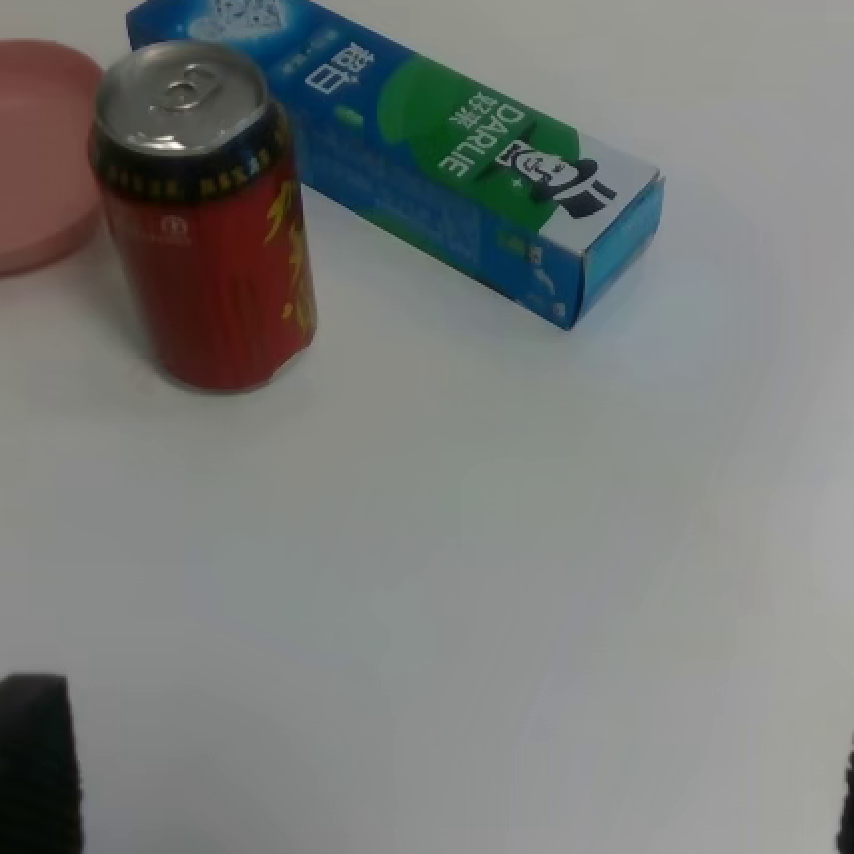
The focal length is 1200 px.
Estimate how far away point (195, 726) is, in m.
0.383
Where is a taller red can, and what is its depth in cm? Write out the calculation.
Position in the image: (209, 217)
Opposite edges: (158, 42), (261, 384)
Size in the image = sqrt((261 - 158)^2 + (384 - 42)^2) = 357 px
Actual size: about 12.5 cm
Distance = focal length * actual size / size in the image = 1200 * 12.5 / 357 = 42.0 cm
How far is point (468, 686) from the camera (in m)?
0.390
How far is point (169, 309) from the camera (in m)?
0.429
